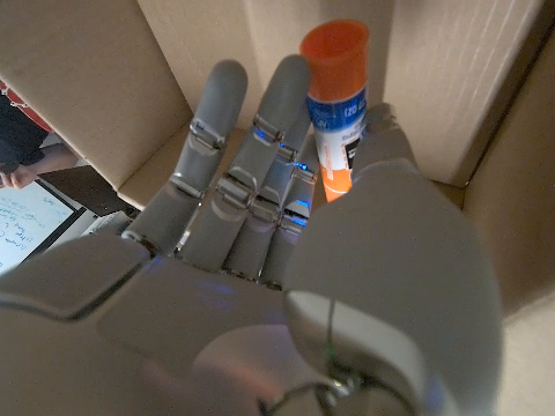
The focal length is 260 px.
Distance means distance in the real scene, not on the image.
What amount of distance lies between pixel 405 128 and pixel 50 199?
2254 mm

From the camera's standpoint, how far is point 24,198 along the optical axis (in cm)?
163.8

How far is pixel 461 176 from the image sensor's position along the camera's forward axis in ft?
0.635

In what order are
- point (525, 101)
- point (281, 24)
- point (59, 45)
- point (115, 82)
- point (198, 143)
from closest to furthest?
point (198, 143), point (525, 101), point (281, 24), point (59, 45), point (115, 82)

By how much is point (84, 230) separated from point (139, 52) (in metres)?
2.275

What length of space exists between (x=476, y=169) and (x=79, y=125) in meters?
0.332

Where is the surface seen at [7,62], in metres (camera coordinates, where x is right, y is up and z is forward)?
(-0.201, 0.100, 0.197)

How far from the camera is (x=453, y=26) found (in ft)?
0.445

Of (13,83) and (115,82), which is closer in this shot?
(13,83)

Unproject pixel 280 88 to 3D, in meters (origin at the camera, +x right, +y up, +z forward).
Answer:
(0.001, 0.043, 0.101)

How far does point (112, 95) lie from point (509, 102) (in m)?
0.313

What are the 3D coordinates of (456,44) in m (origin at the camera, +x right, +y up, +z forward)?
(0.098, 0.083, 0.141)

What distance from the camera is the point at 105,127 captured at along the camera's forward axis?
25.4 centimetres

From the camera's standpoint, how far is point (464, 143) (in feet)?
0.578

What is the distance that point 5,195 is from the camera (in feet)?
5.109

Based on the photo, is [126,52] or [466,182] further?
[126,52]

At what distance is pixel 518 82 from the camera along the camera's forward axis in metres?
0.139

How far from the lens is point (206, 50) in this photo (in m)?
0.237

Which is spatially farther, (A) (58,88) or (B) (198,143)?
(A) (58,88)

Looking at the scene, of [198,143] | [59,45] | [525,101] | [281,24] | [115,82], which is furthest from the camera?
[115,82]

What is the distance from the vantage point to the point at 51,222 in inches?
70.41

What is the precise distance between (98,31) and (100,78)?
1.36 inches
